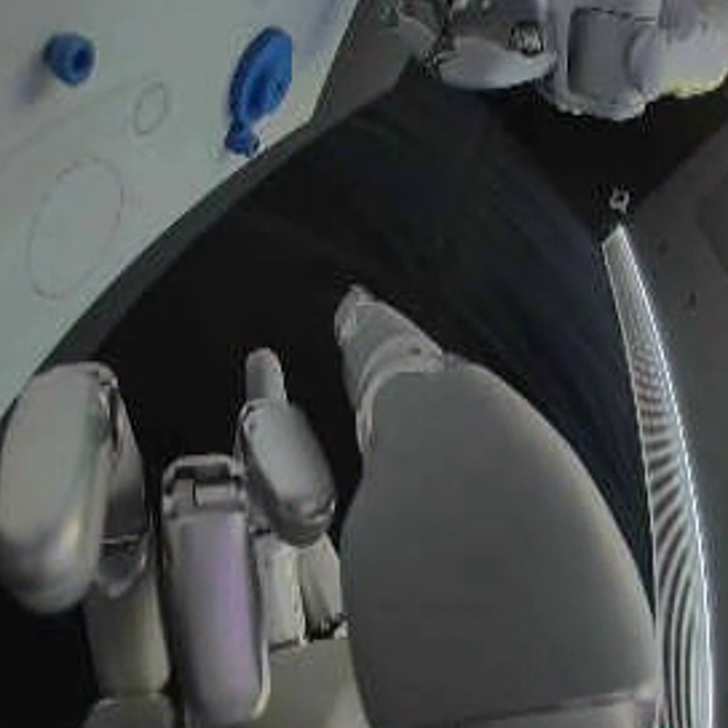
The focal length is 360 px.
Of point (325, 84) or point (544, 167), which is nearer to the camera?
point (325, 84)

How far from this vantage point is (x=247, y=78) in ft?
0.684

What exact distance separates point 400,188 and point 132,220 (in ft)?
3.375

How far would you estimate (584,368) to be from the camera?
1404mm

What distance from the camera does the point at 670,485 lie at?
1.216 metres

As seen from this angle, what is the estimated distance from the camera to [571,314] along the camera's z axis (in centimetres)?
155.4

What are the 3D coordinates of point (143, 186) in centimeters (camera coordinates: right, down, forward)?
(-13.3, -9.1, 18.9)

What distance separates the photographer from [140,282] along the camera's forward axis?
0.832 ft

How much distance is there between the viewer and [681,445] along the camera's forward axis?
1.279 meters

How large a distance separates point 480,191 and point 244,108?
1484mm

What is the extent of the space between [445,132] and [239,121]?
1.611 metres

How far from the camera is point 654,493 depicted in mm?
1262

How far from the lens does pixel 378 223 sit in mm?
975

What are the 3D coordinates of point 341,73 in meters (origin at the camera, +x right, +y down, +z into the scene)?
(-0.028, -0.283, 0.392)

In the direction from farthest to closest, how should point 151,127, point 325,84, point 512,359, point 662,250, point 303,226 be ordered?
point 662,250 > point 512,359 > point 303,226 > point 325,84 > point 151,127

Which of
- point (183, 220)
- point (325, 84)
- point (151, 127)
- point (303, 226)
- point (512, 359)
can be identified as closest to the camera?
point (151, 127)

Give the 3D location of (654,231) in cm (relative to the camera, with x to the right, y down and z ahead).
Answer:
(213.9, -86.6, 213.2)

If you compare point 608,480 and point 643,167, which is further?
point 643,167

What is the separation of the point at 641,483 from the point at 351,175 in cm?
161.3

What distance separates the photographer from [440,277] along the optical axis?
103.2 centimetres

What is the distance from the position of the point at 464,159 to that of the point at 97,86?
1691 millimetres

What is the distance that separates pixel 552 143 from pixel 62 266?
118.29 inches

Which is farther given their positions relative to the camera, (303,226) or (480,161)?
(480,161)
